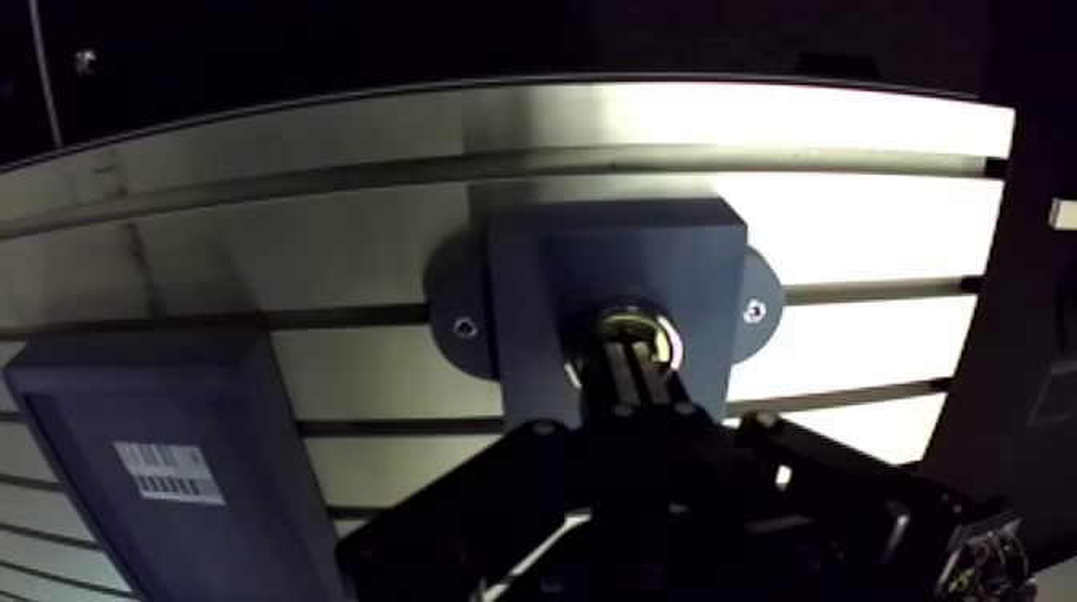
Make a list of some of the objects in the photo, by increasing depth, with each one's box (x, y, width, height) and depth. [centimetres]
1. blue mounting block: [428, 199, 356, 228], 17.8 cm
2. dark blue box: [5, 328, 341, 274], 23.6 cm

